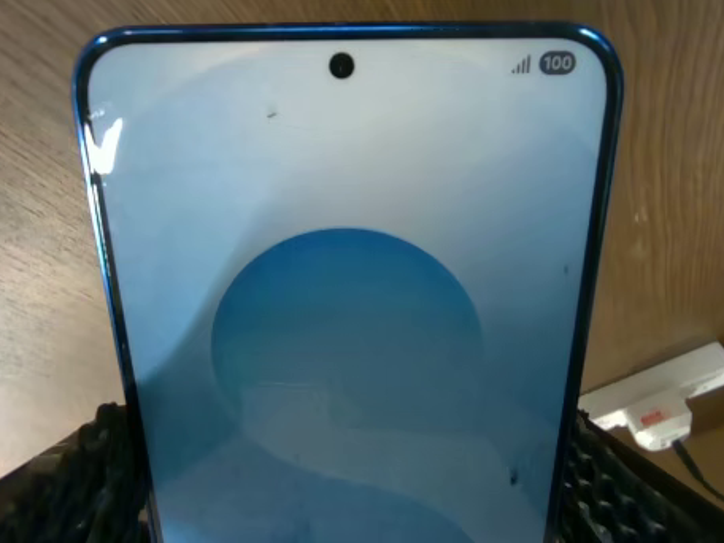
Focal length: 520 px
how far forward along the tool axis is the white adapter block relative to the finger tips
A) 6.0 cm
B) 2.8 cm
C) 12.9 cm
D) 28.0 cm
D

What three-part shift, in the hand's frame, reaches the phone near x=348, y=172?
A) left 0.1 cm, up 5.1 cm, back 0.2 cm
B) left 0.1 cm, down 5.1 cm, back 0.2 cm
A

How much do the fingers need to go left or right to get in line with the white adapter block?
A) right 24.6 cm
B) left 24.6 cm
A

